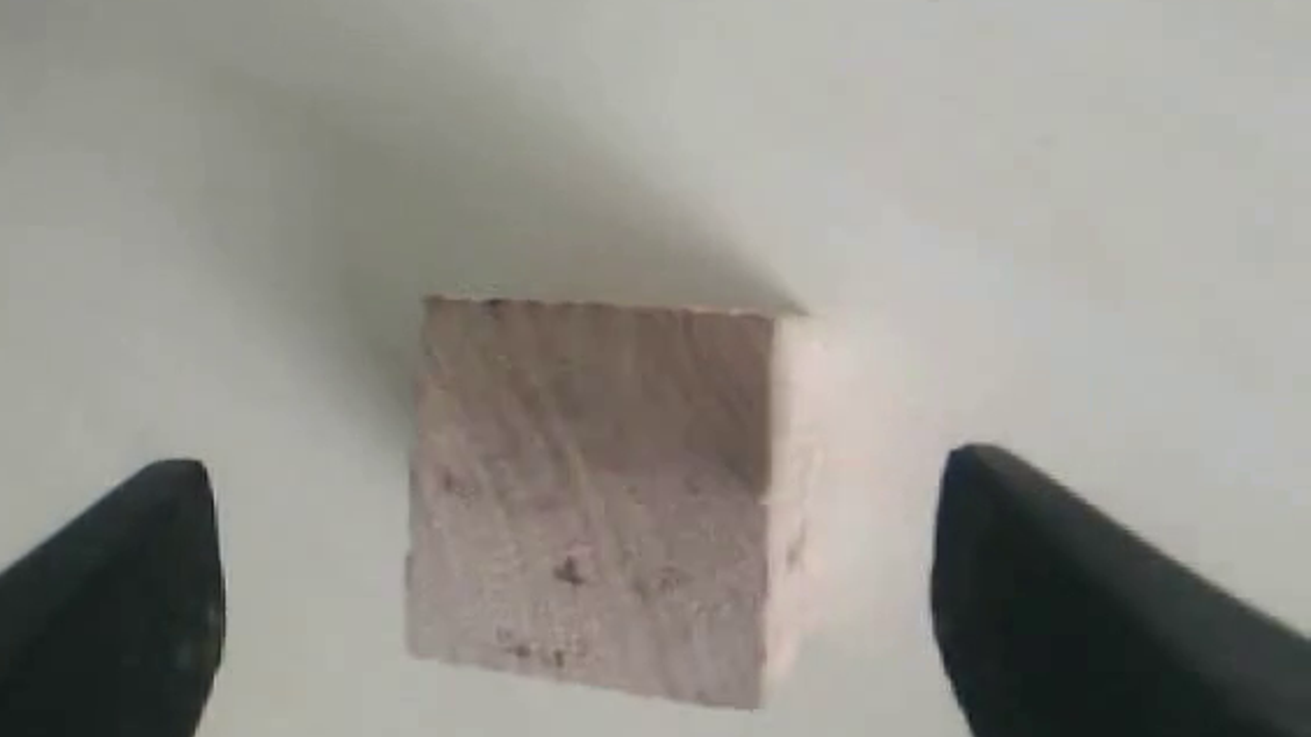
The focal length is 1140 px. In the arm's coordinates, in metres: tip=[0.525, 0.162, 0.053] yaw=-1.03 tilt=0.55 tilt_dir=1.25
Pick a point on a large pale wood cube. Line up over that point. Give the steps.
Large pale wood cube: pixel (617, 459)
Where the gripper would land: (654, 494)
Offset right in the image ≈ -0.005 m
Offset up in the image ≈ 0.004 m
Image right, in the arm's axes = (cos(yaw), sin(yaw)) = (cos(-1.03), sin(-1.03)) = (0.515, -0.857)
Image up, in the arm's axes = (-sin(yaw), cos(yaw)) = (0.857, 0.515)
Move = offset right × image right + offset up × image up = -0.005 × (0.515, -0.857) + 0.004 × (0.857, 0.515) = (0.001, 0.006) m
Goal = tip + move = (0.525, 0.162) + (0.001, 0.006) = (0.526, 0.168) m
Distance to move = √(0.001² + 0.006²) = 0.006 m
Lined up to begin with (within 0.02 m)? 0.006 < 0.02, so yes
